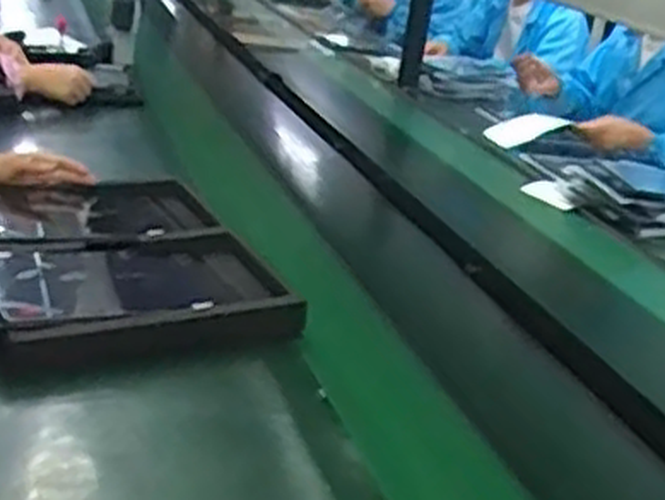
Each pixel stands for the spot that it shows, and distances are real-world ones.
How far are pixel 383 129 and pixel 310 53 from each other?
32.1cm

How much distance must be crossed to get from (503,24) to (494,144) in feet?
3.65

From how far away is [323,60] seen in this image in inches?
103.80

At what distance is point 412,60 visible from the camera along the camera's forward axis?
228.1 cm

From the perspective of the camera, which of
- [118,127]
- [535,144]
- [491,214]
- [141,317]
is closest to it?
[141,317]

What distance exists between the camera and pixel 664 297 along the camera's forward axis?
1534mm

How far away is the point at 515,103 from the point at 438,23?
2.148ft

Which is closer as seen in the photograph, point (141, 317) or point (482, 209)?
point (141, 317)

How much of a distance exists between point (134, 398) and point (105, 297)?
182 millimetres

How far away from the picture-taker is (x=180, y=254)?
1.10 m

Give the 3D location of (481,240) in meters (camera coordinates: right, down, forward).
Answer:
(0.387, -0.024, 2.460)

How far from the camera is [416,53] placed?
7.461ft

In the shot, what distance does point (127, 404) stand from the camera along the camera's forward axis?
85.8 cm

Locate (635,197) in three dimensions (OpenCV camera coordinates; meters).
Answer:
(0.497, -0.086, 1.543)

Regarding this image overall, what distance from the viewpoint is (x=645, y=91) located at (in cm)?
203.5

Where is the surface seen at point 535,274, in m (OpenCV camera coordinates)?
(0.514, 0.063, 2.384)

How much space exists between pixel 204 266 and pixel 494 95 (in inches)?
56.77

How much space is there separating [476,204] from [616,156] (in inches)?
21.99

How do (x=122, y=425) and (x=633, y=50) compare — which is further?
(x=633, y=50)

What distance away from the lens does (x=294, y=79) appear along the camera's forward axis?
2.60 metres

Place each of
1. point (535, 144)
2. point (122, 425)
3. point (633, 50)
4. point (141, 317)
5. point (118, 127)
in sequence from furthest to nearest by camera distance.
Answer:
point (633, 50) → point (535, 144) → point (118, 127) → point (141, 317) → point (122, 425)

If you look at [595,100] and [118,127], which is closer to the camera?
[118,127]

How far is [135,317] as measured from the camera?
37.00 inches
